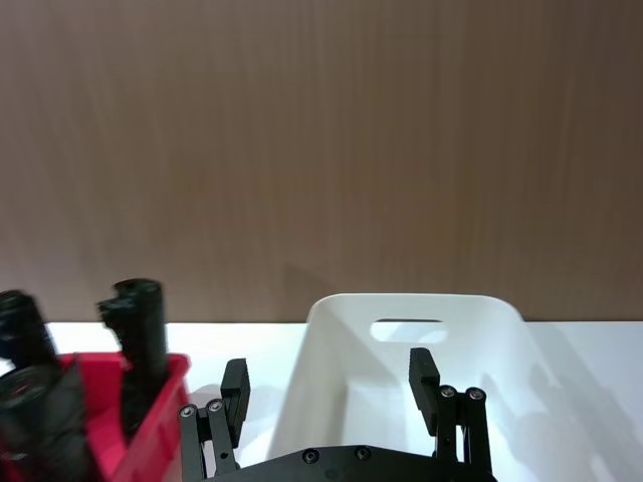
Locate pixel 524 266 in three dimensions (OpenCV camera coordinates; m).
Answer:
(0.266, 0.033, 0.509)

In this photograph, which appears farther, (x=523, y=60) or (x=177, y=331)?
(x=177, y=331)

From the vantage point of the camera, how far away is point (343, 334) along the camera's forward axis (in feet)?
1.397

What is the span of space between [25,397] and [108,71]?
0.382 meters

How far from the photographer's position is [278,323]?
0.585 metres

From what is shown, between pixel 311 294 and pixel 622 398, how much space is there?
373 mm

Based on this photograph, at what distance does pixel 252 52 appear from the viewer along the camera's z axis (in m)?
0.441

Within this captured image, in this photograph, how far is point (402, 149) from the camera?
46.6 centimetres

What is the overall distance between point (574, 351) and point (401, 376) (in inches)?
8.93

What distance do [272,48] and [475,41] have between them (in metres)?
0.218

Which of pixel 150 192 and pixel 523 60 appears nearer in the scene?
pixel 523 60

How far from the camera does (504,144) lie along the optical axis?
1.482ft

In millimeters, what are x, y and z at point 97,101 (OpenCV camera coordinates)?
(-273, -172, 483)

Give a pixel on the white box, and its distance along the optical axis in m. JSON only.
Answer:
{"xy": [402, 302], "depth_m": 0.409}

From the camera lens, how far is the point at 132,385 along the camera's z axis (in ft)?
1.216

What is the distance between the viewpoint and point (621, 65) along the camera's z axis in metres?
0.409

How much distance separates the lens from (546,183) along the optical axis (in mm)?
464

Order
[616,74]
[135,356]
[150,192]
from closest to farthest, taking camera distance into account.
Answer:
[135,356]
[616,74]
[150,192]
